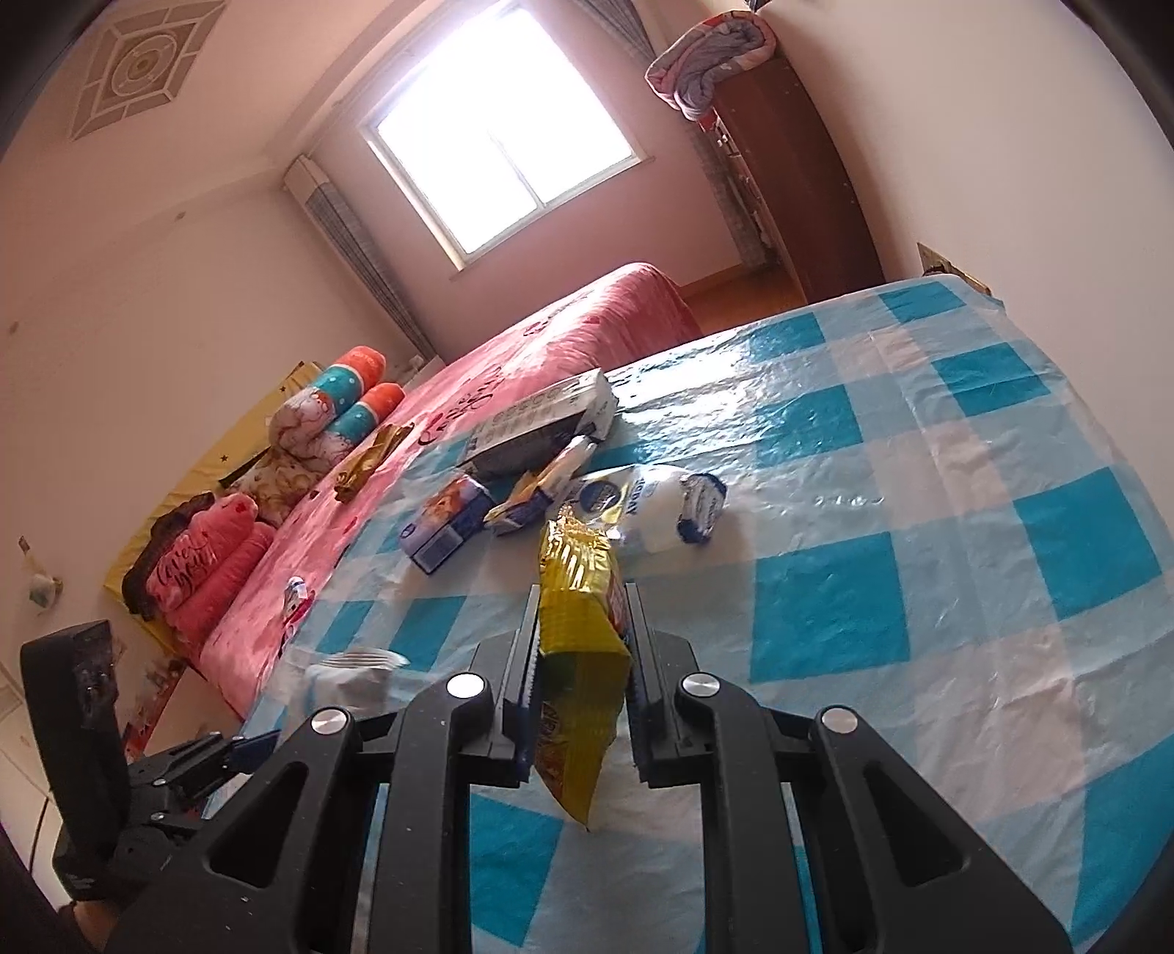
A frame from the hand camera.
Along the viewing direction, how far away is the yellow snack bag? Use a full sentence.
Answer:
From where the picture was taken, the yellow snack bag is about 93 mm away.
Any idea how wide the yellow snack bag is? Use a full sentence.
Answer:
The span of the yellow snack bag from edge to edge is 18 mm.
